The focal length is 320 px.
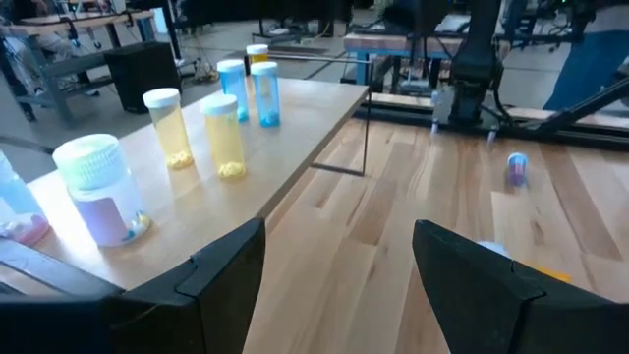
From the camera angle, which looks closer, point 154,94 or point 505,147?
point 154,94

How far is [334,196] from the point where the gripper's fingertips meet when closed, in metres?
0.372

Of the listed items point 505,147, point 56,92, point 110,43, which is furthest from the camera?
point 110,43

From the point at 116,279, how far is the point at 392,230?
319mm

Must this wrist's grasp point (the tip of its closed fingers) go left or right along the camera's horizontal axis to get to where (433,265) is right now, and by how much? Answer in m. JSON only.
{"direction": "right", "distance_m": 0.024}

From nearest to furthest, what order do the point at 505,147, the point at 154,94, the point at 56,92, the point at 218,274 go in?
the point at 218,274 → the point at 154,94 → the point at 505,147 → the point at 56,92

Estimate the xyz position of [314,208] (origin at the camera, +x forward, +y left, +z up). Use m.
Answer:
(0.457, 0.004, -0.042)

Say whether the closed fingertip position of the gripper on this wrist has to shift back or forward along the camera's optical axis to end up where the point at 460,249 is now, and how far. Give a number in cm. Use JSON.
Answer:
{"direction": "back", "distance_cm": 2.8}

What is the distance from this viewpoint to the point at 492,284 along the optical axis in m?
0.068

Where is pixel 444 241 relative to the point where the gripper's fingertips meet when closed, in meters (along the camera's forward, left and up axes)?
(-0.022, -0.025, 0.002)

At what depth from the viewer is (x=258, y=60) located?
39.3 centimetres

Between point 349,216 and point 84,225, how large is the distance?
30.4cm

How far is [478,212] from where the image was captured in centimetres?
43.7

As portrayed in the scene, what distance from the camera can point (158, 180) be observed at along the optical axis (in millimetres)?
258

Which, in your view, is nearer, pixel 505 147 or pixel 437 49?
pixel 505 147

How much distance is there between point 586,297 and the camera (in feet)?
0.197

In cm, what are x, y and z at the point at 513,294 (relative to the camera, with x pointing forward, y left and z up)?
(6.2, -3.9, -2.3)

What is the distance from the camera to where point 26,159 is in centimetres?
233.8

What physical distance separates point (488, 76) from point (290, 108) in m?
0.417

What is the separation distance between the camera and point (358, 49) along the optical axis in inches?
65.87

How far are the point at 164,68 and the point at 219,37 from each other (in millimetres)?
2121

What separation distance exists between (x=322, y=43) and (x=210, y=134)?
5173 mm

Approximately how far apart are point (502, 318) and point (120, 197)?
0.648 feet

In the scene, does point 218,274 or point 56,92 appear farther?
point 56,92

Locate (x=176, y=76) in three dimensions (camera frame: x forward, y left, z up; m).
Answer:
(3.320, 1.469, 1.083)

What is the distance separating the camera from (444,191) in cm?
48.2

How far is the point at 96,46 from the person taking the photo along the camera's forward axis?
3343mm
